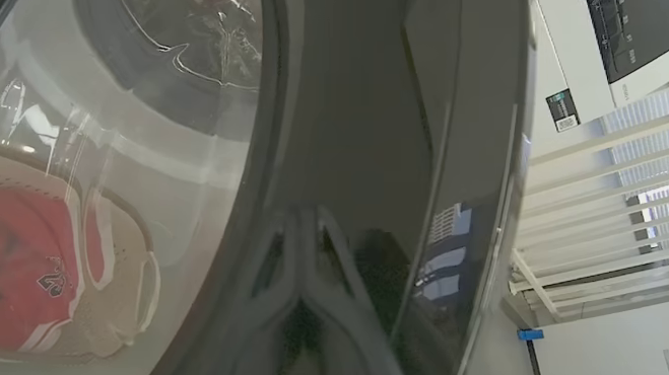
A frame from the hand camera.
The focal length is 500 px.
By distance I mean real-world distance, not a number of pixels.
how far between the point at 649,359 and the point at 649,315 approx 0.18 meters
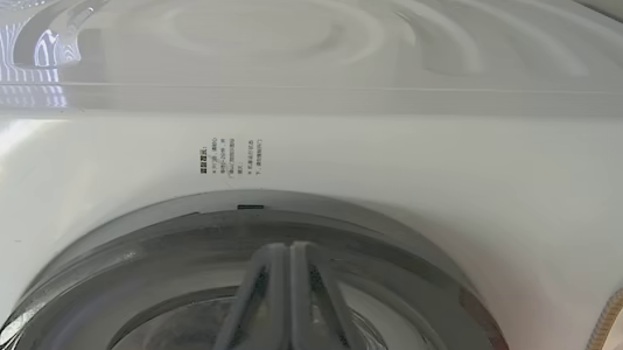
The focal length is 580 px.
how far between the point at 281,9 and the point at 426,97 approx 0.23 meters
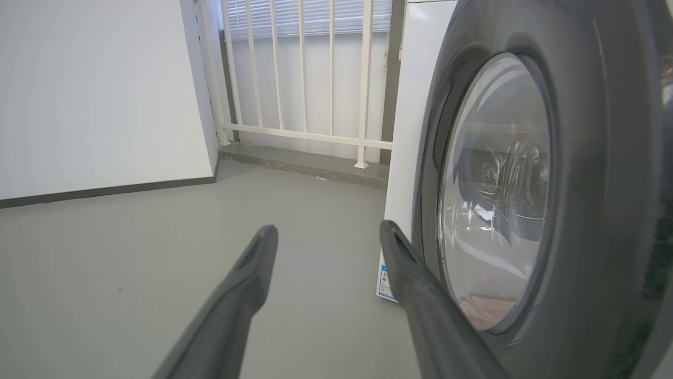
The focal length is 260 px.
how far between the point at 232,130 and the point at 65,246 approx 1.02 meters
